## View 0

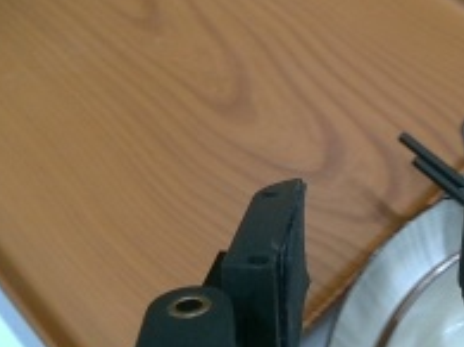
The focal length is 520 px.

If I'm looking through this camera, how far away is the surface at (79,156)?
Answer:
~240mm
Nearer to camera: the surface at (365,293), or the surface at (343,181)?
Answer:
the surface at (365,293)
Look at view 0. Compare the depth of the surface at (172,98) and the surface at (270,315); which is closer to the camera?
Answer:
the surface at (270,315)
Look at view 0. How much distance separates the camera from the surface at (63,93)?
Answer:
~260mm
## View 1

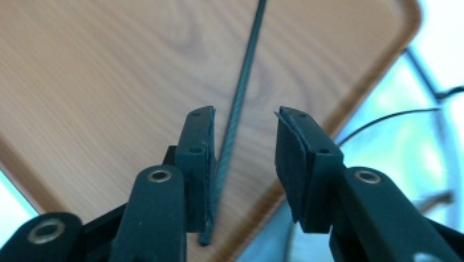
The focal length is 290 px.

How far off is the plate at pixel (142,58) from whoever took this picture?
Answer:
~171mm
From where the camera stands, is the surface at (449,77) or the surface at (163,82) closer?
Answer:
the surface at (163,82)
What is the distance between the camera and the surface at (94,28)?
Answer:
~173mm
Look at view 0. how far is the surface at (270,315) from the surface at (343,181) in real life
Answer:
~152mm
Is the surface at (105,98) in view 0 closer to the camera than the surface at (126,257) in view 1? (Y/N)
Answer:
N
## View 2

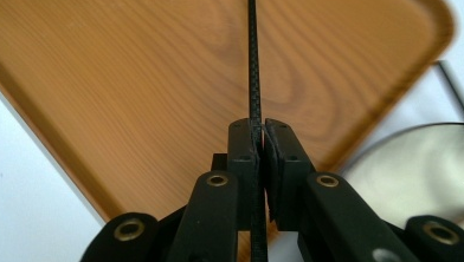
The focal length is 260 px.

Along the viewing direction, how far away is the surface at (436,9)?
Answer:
~187mm
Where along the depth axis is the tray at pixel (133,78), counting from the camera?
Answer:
~162mm
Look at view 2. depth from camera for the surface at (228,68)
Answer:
~168mm
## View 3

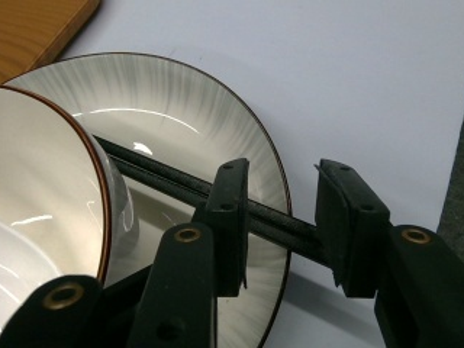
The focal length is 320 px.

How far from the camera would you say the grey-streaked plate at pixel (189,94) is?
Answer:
~162mm
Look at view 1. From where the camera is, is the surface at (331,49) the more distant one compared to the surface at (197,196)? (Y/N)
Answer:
Y
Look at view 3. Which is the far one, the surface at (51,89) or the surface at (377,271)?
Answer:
the surface at (51,89)
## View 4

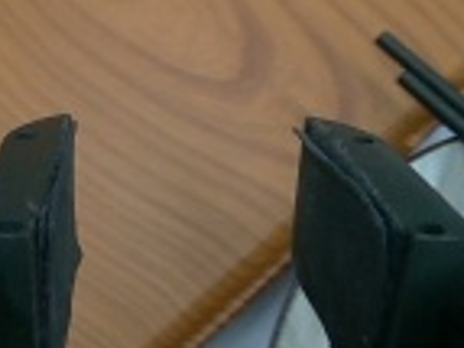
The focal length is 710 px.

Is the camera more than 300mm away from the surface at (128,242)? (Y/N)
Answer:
N
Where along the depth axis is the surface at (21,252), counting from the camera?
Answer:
~72mm
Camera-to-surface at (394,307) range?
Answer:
~79mm
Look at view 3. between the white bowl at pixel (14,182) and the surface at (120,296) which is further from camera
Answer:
the white bowl at pixel (14,182)
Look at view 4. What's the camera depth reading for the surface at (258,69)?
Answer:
~207mm
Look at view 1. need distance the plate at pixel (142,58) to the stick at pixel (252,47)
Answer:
~69mm
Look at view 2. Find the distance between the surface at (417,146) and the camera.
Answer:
~142mm
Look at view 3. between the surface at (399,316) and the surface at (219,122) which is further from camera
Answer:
the surface at (219,122)
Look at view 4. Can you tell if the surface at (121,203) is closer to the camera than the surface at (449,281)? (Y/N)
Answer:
N
